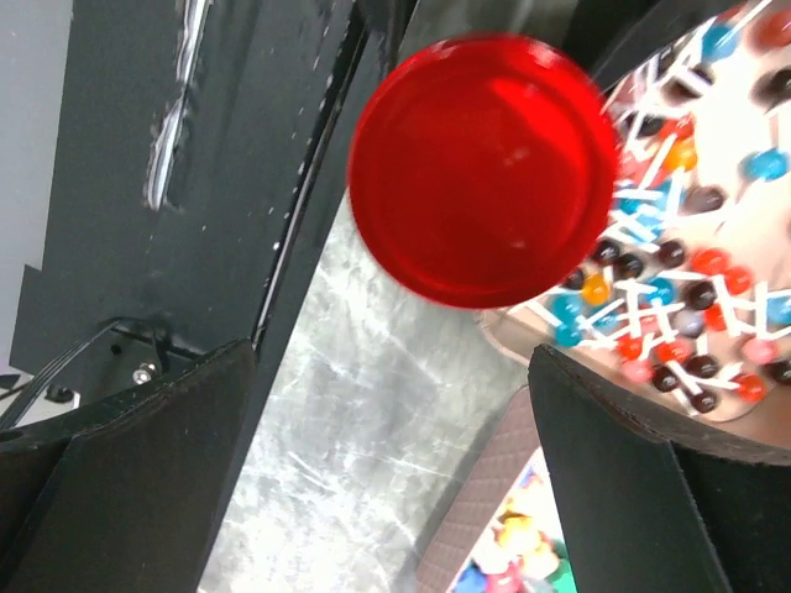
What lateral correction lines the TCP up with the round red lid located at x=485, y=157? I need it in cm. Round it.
Looks like 2 cm to the right.

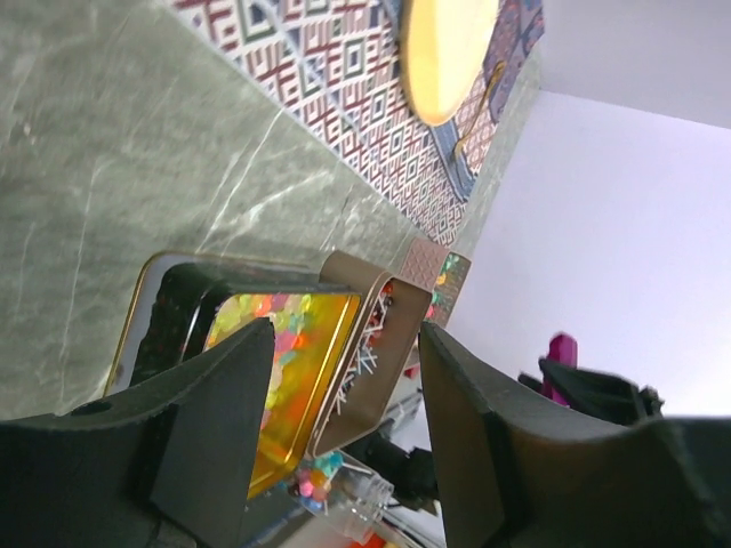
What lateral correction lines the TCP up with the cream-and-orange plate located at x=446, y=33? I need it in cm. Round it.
Looks like 8 cm to the right.

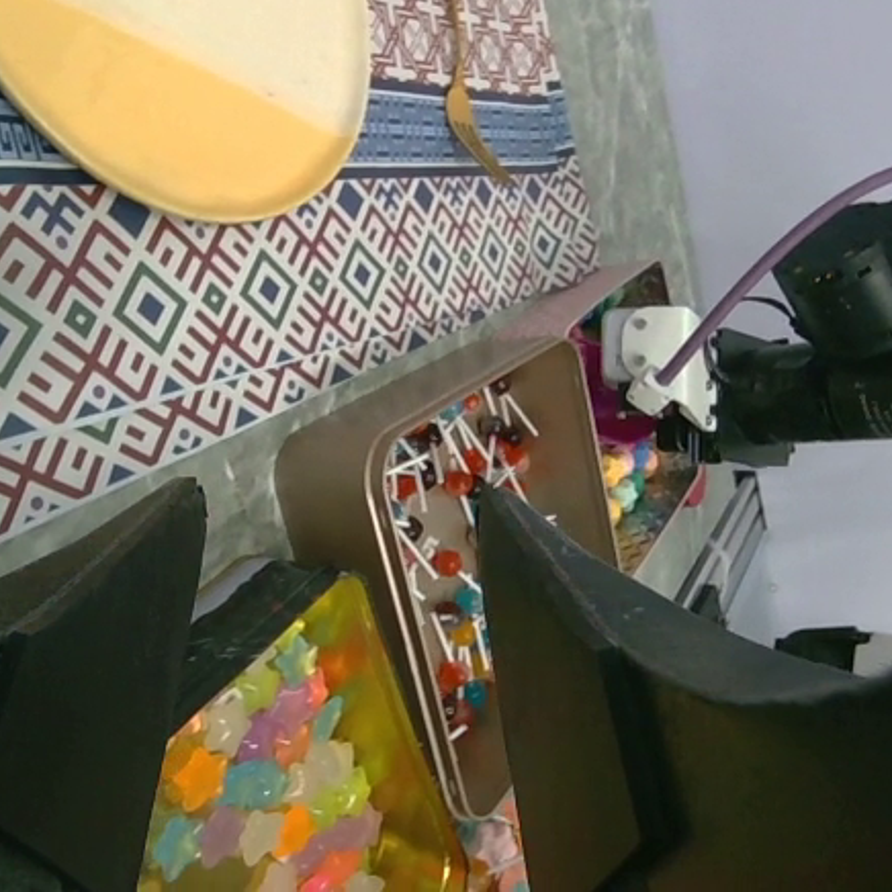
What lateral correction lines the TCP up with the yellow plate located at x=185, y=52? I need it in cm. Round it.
Looks like 7 cm to the left.

